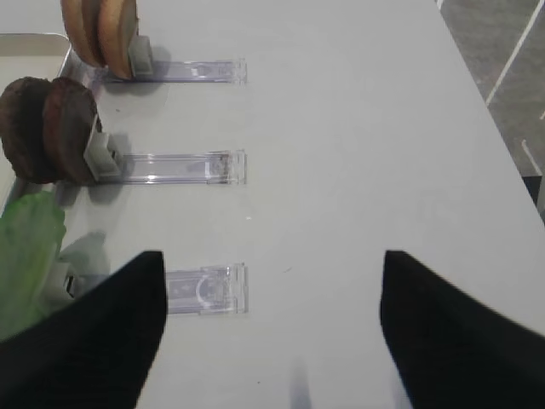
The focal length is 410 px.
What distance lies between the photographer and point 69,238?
1.086ft

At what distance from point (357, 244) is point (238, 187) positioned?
0.115 m

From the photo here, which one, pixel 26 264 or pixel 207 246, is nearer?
pixel 26 264

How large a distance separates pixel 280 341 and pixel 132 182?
7.42 inches

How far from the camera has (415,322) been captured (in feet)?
0.320

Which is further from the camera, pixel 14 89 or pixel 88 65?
pixel 88 65

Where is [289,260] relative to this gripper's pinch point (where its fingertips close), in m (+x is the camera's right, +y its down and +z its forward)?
(0.012, 0.030, 0.209)

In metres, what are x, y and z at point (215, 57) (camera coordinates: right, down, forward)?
(-0.069, -0.158, 0.490)

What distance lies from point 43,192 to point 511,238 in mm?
367

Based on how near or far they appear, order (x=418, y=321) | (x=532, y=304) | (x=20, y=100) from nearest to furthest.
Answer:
(x=418, y=321)
(x=20, y=100)
(x=532, y=304)

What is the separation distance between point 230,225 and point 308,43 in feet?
0.926

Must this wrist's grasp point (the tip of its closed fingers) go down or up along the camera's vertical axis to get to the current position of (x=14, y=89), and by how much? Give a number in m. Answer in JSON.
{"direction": "up", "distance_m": 0.094}

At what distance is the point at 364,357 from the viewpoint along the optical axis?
0.965 ft

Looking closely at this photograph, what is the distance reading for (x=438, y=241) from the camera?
35.7 cm

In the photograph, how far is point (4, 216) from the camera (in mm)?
236

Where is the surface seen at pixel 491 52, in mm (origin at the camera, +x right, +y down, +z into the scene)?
(960, -616, 1856)

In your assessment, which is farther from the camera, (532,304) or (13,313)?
(532,304)

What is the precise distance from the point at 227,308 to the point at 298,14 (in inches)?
16.15

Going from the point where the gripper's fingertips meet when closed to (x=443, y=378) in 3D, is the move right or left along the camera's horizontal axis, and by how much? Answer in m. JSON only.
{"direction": "right", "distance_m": 0.034}

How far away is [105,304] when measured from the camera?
86mm

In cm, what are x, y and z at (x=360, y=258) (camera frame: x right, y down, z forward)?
(7.0, 5.5, 33.9)

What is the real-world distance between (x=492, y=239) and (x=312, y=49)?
0.979 feet

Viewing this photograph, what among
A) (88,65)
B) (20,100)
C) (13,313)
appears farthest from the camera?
(88,65)

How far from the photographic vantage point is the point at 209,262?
0.325 metres

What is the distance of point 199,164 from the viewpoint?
1.279 feet

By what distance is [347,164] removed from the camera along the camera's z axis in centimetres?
40.2

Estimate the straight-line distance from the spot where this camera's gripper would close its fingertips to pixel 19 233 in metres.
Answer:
0.182
